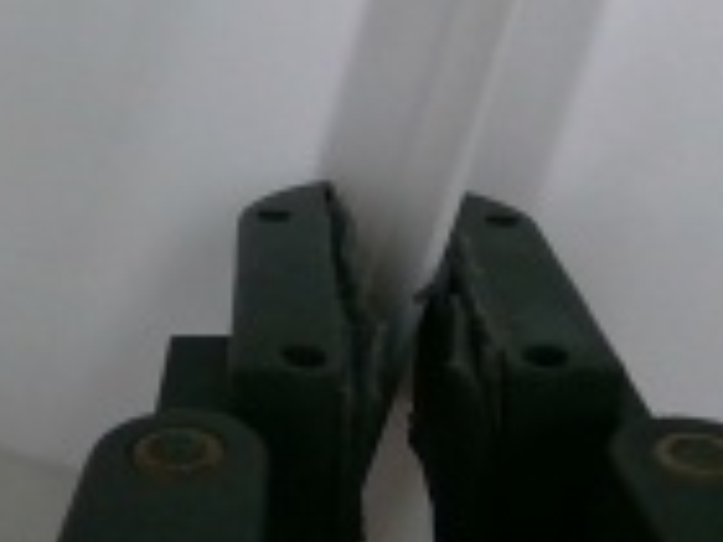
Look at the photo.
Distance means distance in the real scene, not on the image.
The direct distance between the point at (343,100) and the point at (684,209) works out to 55 millimeters.
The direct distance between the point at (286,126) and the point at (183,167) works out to 17 millimeters.
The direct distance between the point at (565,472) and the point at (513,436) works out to 5 millimeters.
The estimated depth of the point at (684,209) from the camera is 176 millimeters.
